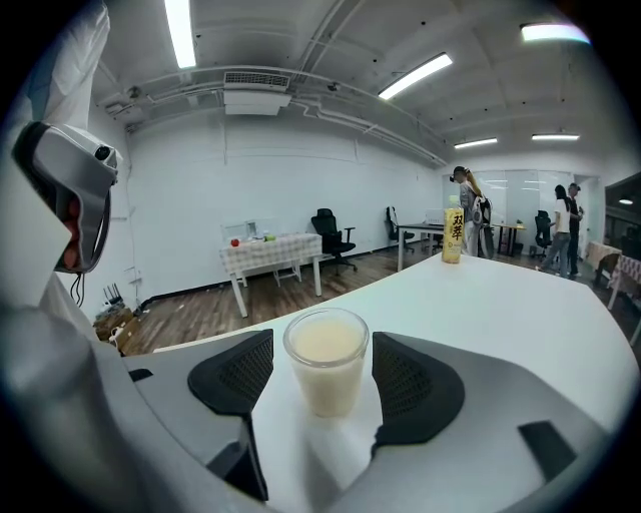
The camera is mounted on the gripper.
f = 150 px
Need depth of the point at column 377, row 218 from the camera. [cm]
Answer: I'd estimate 342.5 cm.
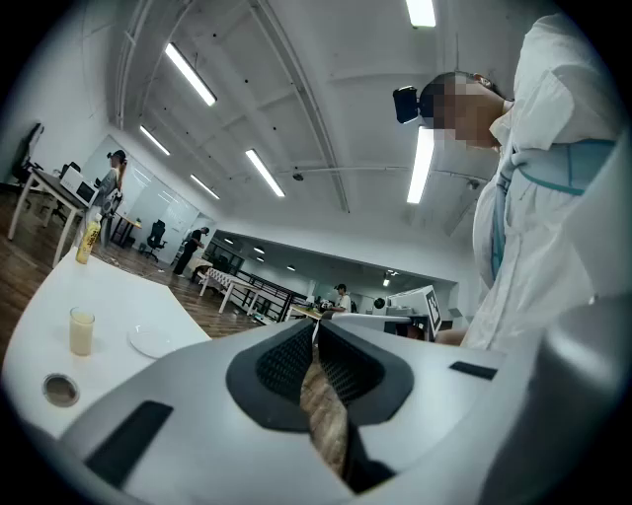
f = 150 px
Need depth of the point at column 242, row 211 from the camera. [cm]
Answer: I'd estimate 534.4 cm.
